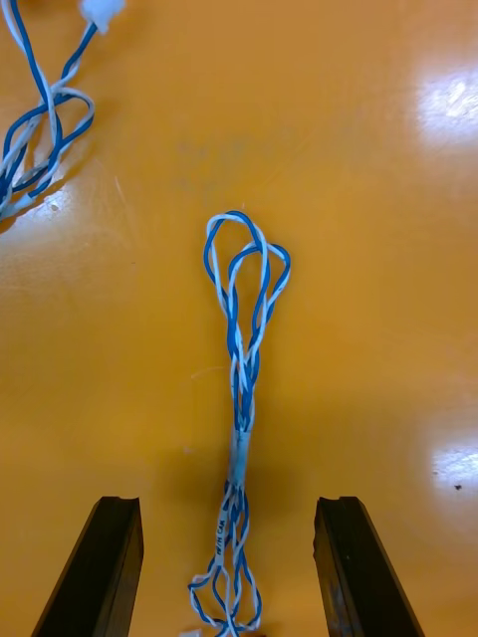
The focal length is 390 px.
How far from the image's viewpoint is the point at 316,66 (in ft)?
0.294

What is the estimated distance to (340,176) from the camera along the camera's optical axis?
0.316 ft

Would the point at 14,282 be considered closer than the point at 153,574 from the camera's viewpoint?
Yes

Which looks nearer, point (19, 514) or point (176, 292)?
point (176, 292)

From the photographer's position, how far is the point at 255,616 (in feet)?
0.454

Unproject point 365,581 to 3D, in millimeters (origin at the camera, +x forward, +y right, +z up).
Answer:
(77, 27, -52)

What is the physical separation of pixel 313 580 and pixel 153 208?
0.432ft

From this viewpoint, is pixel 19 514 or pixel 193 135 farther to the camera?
pixel 19 514

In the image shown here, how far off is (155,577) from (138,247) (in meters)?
0.113

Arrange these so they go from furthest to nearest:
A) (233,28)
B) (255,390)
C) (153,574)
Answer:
(153,574)
(255,390)
(233,28)

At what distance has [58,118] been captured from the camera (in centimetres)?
8.8

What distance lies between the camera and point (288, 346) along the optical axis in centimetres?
10.9

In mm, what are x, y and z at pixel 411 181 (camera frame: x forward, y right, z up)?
(96, 45, 34)

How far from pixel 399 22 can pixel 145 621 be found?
0.196 m

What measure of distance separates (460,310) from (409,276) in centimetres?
1.7

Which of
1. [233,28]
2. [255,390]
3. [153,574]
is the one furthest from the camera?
[153,574]

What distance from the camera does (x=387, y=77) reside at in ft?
0.295

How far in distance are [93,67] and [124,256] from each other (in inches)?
1.74

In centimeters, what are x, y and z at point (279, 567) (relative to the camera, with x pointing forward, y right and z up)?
(13.2, 1.7, -8.5)

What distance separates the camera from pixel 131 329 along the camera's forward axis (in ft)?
0.357

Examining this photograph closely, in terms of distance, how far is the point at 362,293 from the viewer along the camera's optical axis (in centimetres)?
10.4

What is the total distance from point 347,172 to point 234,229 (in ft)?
0.101

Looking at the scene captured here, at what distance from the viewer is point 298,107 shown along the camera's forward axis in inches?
3.63
